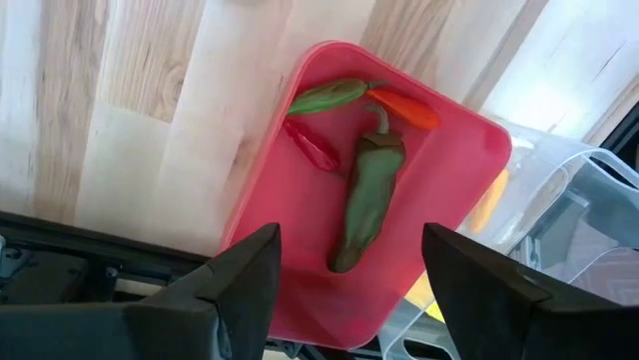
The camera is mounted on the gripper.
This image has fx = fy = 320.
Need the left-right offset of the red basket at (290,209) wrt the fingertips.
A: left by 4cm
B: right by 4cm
A
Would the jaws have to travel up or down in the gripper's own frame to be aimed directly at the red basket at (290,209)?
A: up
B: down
B
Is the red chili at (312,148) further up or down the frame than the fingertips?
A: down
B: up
B
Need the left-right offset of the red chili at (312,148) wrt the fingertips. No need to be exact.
left by 2cm
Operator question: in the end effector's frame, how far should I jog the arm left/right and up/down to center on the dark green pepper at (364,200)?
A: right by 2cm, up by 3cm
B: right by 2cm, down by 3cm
B
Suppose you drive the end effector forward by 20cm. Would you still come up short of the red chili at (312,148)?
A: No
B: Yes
A
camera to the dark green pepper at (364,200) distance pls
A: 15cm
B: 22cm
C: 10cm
B
